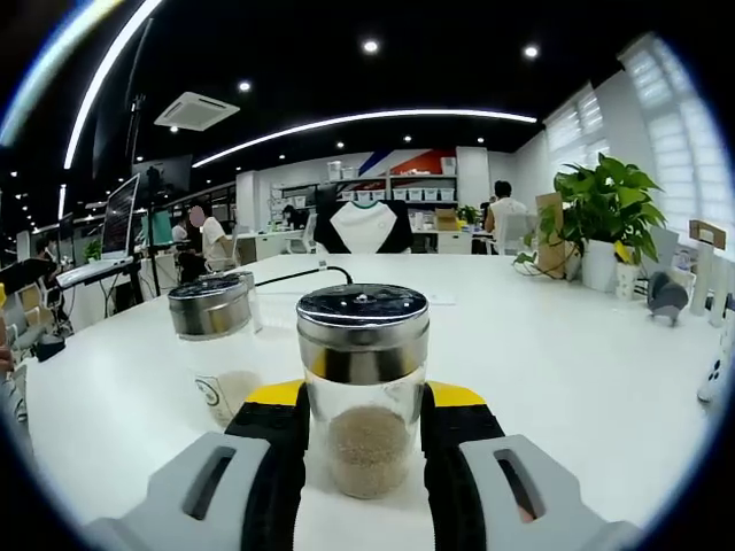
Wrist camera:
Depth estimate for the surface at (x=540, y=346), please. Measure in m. 0.24m.
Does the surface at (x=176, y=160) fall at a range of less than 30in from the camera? No.
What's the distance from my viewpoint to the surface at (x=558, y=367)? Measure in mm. 192mm.
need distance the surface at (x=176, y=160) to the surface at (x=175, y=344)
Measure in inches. 77in.
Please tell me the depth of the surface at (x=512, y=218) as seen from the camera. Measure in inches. 80in.
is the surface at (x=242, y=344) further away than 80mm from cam Yes.
